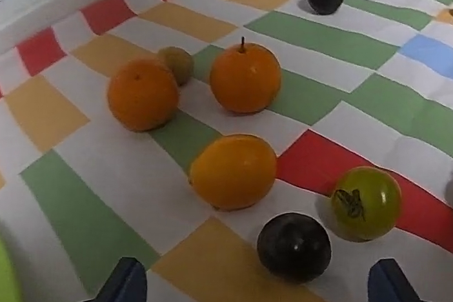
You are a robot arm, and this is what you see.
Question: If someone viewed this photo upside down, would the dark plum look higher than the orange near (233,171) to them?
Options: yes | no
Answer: yes

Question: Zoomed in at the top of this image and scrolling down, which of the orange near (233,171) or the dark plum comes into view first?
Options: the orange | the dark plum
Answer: the orange

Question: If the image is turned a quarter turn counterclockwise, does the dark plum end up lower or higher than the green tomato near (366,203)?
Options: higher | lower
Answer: lower

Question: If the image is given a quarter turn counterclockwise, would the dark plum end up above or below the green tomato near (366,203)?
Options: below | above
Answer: below

